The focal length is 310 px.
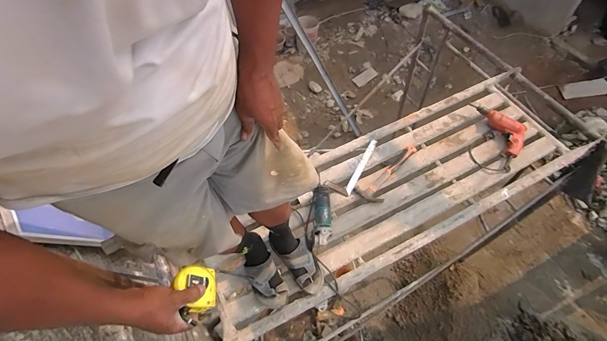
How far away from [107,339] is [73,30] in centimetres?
163.8

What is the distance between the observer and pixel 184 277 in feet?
1.78

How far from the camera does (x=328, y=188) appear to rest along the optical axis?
1220mm

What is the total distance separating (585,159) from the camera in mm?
1297

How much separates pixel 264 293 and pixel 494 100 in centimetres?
130.0

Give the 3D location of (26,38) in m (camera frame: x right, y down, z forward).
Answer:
(-0.138, -0.066, 0.156)

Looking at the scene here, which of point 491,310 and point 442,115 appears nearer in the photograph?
point 442,115

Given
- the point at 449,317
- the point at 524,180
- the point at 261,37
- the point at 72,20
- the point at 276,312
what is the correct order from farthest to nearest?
1. the point at 449,317
2. the point at 524,180
3. the point at 276,312
4. the point at 261,37
5. the point at 72,20

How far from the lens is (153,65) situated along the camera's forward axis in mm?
246

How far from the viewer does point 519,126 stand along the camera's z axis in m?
1.22

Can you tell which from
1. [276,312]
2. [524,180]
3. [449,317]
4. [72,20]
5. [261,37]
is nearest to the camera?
[72,20]

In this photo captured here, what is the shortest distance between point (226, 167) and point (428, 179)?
0.89 metres

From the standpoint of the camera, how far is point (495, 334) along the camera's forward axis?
7.469ft

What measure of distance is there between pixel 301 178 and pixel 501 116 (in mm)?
1049

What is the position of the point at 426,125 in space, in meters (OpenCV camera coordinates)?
(0.555, -0.205, 1.344)

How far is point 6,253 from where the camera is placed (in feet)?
1.05

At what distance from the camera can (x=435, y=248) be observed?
257.0cm

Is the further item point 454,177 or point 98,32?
point 454,177

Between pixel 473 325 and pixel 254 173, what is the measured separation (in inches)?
94.75

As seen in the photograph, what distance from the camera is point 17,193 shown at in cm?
37.4

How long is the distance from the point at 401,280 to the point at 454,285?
421mm

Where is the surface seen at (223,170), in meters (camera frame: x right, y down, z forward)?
(-0.152, 0.000, 0.594)
